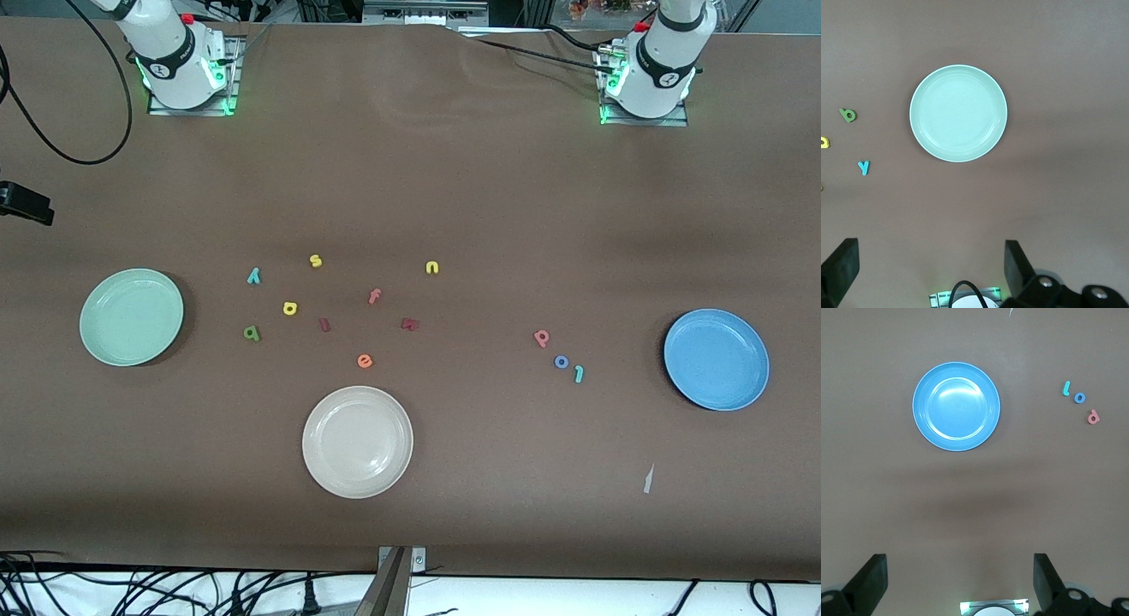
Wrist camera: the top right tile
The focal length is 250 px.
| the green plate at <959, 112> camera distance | 20.7 inches |
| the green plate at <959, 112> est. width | 7.8 inches |
